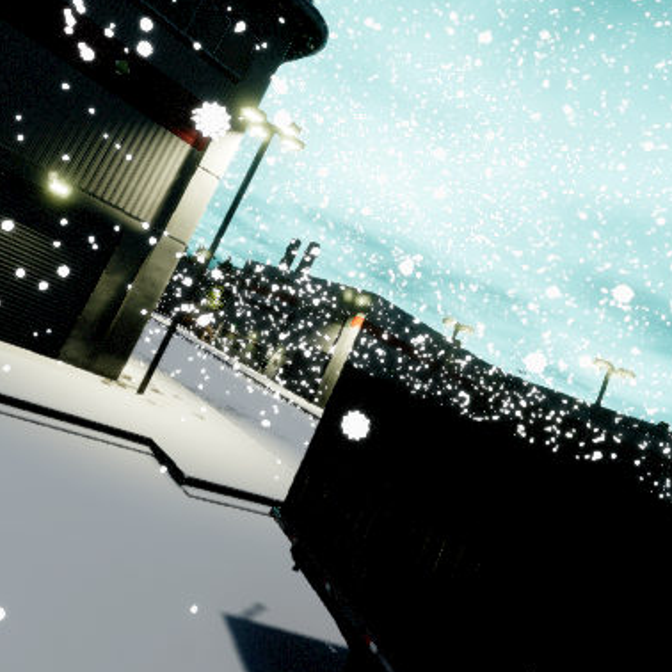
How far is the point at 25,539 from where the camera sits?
734 cm

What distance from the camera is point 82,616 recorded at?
648 cm

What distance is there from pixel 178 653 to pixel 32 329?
13.0m

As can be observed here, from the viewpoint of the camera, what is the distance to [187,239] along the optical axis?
18468 millimetres

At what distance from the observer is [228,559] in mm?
9921

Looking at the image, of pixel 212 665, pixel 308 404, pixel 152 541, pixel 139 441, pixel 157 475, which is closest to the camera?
pixel 212 665

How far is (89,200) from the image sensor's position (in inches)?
648

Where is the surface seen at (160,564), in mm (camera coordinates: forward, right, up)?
(8531, -2518, -3149)

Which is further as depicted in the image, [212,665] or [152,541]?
[152,541]

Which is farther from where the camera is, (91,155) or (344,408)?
(91,155)

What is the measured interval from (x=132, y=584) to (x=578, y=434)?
144 feet

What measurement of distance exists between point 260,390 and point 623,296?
39.4 m

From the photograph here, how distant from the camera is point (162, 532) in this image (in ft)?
31.5

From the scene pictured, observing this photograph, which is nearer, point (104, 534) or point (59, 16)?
point (104, 534)

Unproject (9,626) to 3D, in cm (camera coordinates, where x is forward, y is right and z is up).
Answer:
(574, -312, -270)

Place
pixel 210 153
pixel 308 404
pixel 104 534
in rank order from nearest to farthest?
pixel 104 534
pixel 210 153
pixel 308 404

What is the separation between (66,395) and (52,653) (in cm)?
898

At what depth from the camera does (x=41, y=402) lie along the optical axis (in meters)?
12.0

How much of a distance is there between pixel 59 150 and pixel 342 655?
1445 cm

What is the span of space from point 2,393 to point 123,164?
8390 millimetres

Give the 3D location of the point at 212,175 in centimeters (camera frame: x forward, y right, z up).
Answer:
(1845, -423, 550)

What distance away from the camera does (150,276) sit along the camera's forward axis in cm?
1803

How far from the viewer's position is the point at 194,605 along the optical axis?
298 inches
